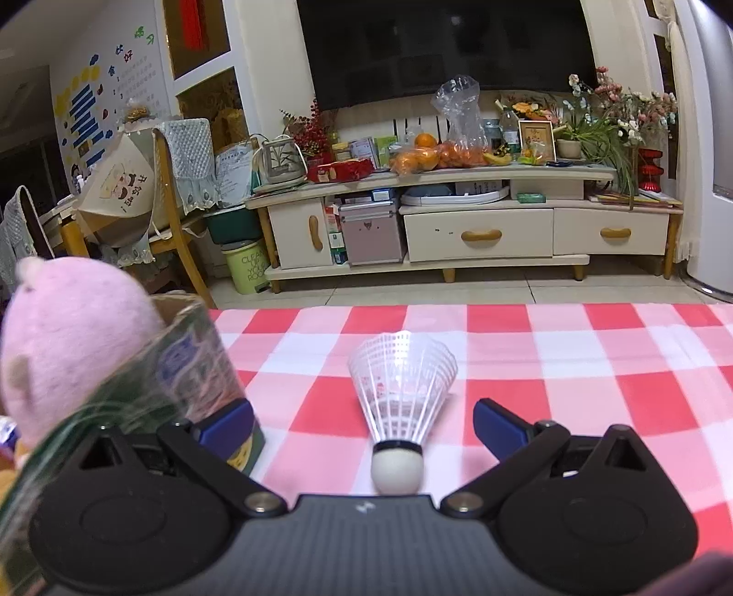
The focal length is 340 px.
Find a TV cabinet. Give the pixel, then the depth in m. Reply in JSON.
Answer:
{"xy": [481, 234], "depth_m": 1.028}

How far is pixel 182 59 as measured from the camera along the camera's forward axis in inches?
44.16

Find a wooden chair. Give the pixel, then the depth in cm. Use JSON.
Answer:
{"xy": [174, 220], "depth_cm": 115.2}

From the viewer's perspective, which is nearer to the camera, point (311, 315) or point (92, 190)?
point (311, 315)

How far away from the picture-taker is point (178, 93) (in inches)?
48.23

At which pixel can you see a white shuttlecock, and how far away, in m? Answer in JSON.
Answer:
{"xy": [401, 390], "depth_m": 0.164}

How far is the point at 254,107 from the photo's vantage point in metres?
1.228

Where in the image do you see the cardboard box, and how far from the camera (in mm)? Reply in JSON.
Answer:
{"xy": [202, 367], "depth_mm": 132}

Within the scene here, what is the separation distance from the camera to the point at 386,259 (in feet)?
3.793

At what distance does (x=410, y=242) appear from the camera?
110.6cm

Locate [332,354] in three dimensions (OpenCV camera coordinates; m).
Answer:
(-0.024, 0.025, 0.249)

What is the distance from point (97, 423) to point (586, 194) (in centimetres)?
129.1

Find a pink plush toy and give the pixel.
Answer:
(69,339)

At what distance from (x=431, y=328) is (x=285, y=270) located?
1.126 meters

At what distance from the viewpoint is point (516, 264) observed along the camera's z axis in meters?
1.061

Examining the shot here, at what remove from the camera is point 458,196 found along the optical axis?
1.023m

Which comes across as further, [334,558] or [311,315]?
[311,315]

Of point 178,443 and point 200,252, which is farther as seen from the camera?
point 200,252

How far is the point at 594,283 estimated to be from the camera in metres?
0.984

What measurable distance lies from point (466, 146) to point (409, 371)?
0.990 metres

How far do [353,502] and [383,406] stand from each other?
0.102m

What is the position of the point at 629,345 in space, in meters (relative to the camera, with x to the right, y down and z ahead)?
(0.192, 0.018, 0.193)
